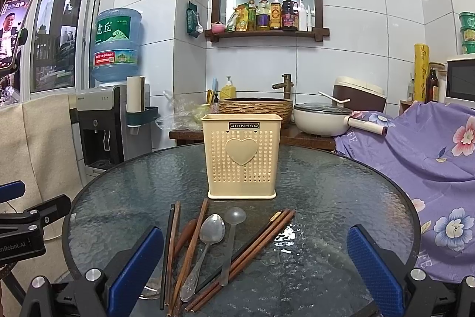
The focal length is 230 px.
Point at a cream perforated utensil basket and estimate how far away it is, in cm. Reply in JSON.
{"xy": [240, 142], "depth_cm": 40.3}
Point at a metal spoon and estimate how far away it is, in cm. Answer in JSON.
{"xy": [212, 232], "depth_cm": 31.6}
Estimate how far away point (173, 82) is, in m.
1.085
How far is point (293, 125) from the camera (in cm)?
125.7
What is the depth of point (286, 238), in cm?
32.4
